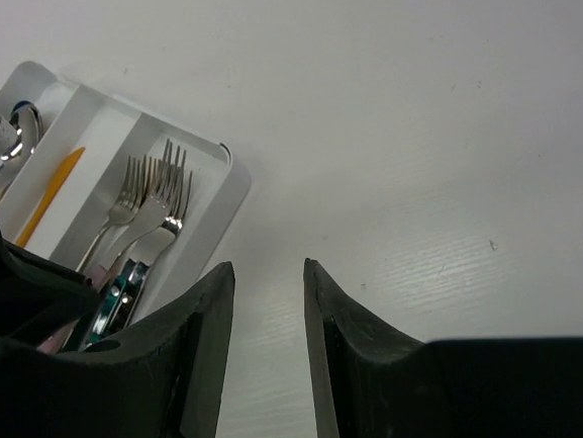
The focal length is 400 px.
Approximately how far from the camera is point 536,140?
0.934 ft

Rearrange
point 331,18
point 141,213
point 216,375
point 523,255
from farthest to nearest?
point 331,18
point 141,213
point 523,255
point 216,375

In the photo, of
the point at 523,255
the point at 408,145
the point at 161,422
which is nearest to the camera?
the point at 161,422

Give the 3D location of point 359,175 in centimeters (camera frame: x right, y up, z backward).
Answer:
(5.1, 3.3, -30.6)

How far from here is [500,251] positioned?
10.62 inches

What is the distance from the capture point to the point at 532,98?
29.3 centimetres

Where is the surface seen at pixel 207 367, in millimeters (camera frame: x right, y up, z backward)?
(-20, -36, -96)

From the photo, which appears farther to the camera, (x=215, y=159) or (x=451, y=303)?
(x=215, y=159)

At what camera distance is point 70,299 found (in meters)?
0.24

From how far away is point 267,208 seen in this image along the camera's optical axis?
315 millimetres

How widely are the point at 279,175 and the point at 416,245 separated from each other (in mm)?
118

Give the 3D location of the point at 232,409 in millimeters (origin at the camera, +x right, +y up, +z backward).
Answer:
(-41, -134, -279)

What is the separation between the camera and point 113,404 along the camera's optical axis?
0.05 m

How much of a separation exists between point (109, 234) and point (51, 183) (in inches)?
3.52

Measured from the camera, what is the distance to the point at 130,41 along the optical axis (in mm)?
399

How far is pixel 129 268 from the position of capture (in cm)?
30.8

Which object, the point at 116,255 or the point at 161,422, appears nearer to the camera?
the point at 161,422

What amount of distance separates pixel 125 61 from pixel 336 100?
222mm

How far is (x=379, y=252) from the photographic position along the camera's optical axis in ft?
0.94

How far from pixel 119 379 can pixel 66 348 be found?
311mm

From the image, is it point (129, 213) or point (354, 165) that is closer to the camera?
point (354, 165)

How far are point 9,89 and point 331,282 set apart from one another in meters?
0.41

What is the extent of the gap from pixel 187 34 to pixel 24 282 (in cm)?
28.0
